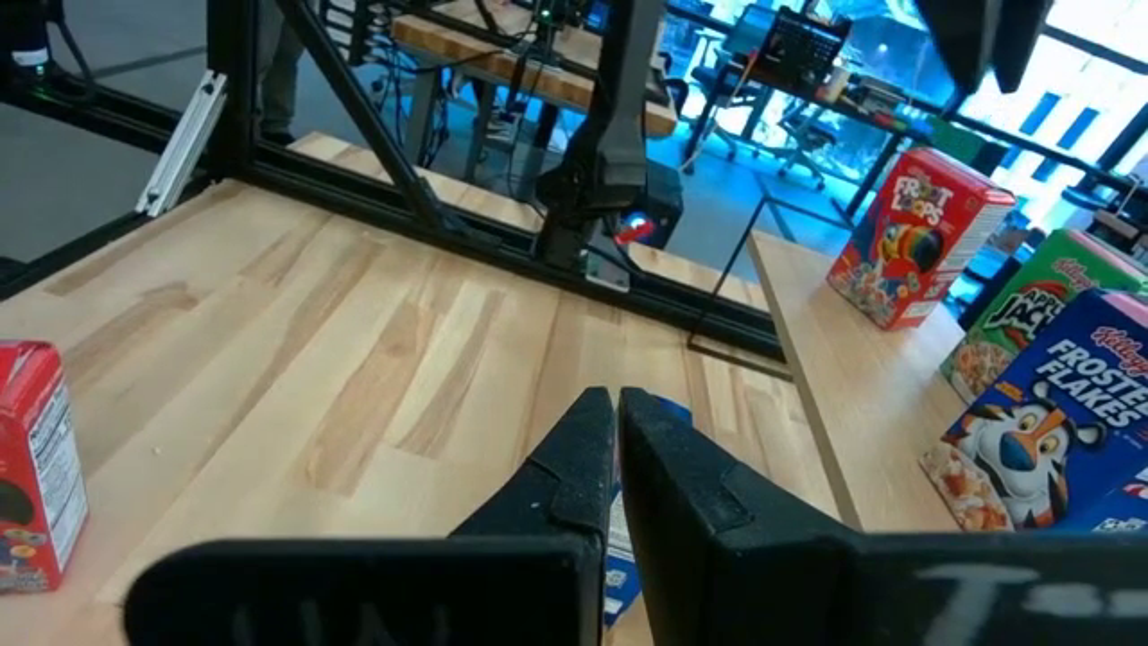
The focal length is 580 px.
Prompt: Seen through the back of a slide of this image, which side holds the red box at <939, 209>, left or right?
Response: left

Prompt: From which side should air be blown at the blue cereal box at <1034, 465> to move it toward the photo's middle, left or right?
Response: right

